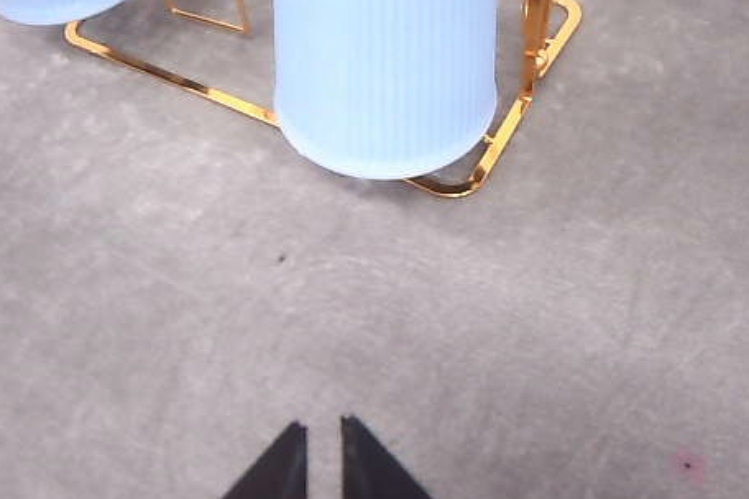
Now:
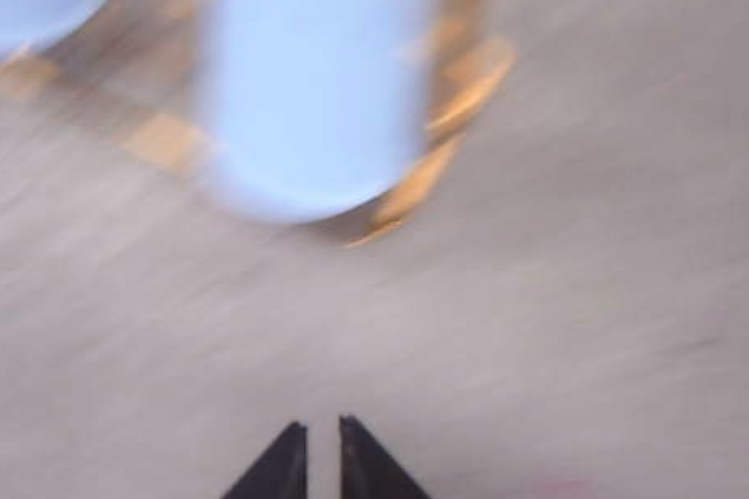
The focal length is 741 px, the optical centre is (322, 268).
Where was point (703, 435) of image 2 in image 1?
out of view
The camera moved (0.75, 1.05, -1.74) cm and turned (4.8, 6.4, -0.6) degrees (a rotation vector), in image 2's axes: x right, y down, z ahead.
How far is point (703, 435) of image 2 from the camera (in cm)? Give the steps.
In image 1: out of view, so can't triangulate
Depth ≈ 26.9 cm
